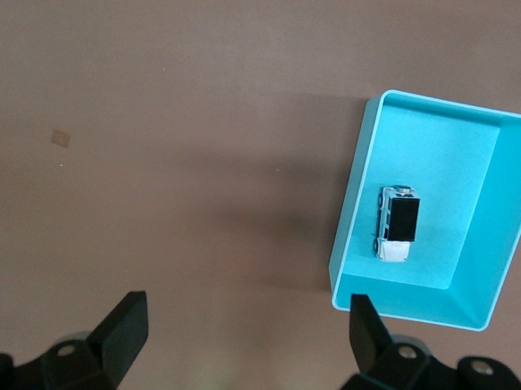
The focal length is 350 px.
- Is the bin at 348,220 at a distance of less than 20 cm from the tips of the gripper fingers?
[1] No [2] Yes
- [1]
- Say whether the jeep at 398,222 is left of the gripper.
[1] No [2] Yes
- [1]
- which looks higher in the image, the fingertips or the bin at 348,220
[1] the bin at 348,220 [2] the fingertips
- [1]
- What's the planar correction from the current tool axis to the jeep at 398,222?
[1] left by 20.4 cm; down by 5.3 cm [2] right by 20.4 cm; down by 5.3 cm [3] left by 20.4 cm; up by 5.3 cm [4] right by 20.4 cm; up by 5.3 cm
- [2]
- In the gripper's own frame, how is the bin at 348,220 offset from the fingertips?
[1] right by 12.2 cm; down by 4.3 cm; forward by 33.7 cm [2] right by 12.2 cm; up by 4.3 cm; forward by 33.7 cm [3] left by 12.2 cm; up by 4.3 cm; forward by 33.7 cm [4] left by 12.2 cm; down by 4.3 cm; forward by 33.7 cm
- [1]
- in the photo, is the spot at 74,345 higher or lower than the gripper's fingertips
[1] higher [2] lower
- [2]
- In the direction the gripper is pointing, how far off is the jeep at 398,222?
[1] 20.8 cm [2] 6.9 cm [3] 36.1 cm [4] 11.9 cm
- [3]
